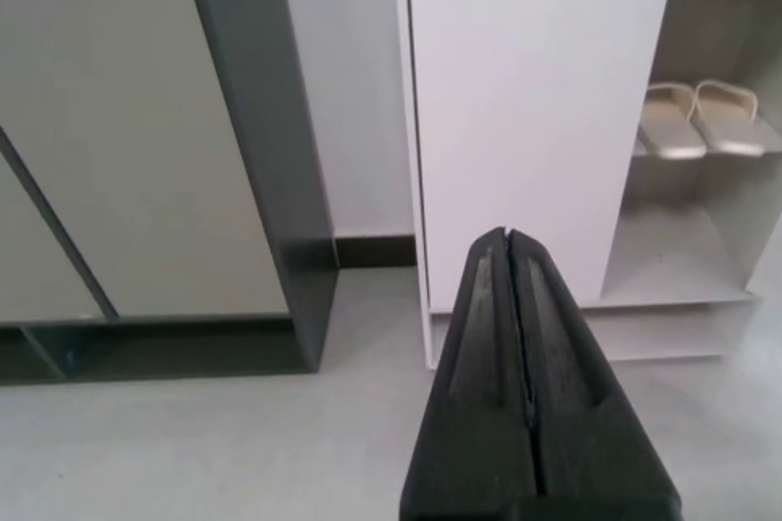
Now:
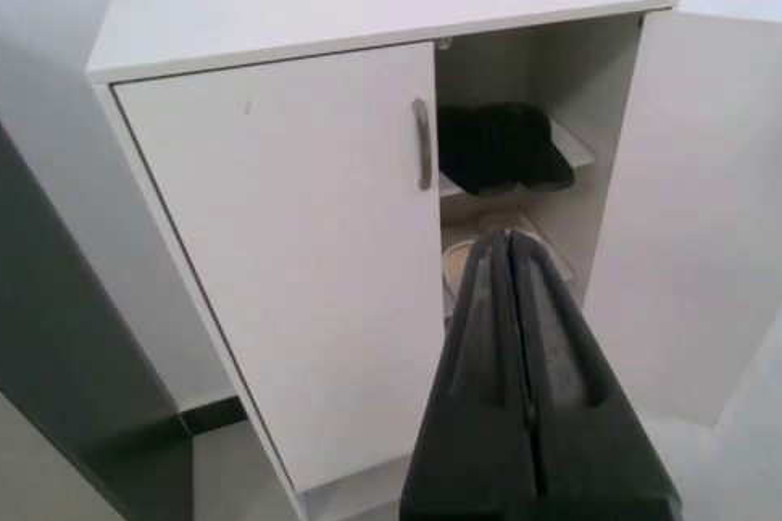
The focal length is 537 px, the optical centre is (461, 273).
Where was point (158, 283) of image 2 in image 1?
[349, 85]
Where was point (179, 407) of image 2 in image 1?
[335, 232]
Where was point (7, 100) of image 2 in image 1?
out of view
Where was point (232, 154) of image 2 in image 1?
out of view
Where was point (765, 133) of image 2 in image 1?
out of view
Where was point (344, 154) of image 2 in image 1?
out of view
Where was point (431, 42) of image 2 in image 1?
out of view
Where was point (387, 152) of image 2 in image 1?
out of view
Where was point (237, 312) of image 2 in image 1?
[441, 28]
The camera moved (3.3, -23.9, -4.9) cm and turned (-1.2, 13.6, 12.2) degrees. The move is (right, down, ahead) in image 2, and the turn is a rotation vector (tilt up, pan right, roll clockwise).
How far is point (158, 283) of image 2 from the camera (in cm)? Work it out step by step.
In image 1: (349, 85)
Lens distortion: small
Corrected for the turn = (349, 85) rotated by (1.2, -13.6, -12.2) degrees = (162, 99)
Shift in y = 99 - 283 = -184 px
Pixels from centre = 99 - 273 = -174 px
Depth = (focal length × move down - pixels from centre × move ahead) / shift = (537 × (-23.9) - (-174) × (-4.9)) / (-184) = (-12834.3 - 852.6) / (-184) = -13686.9 / (-184) = 74.4 cm
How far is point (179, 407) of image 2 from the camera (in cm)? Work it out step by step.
In image 1: (335, 232)
Lens distortion: small
Corrected for the turn = (335, 232) rotated by (1.2, -13.6, -12.2) degrees = (182, 261)
Shift in y = 261 - 407 = -146 px
Pixels from centre = 261 - 273 = -12 px
Depth = (focal length × move down - pixels from centre × move ahead) / shift = (537 × (-23.9) - (-12) × (-4.9)) / (-146) = (-12834.3 - 58.8) / (-146) = -12893.1 / (-146) = 88.3 cm
